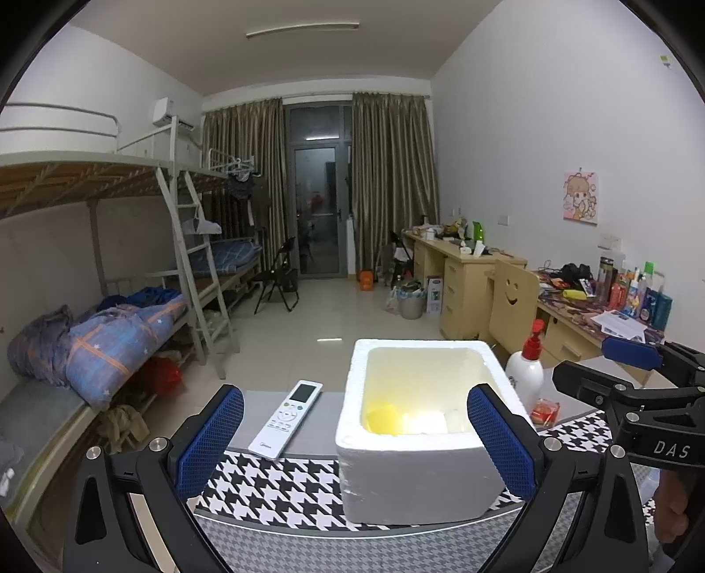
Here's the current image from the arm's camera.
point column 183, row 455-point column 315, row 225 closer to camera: point column 183, row 455
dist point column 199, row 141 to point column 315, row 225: 7.4 ft
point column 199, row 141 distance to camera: 9.6 ft
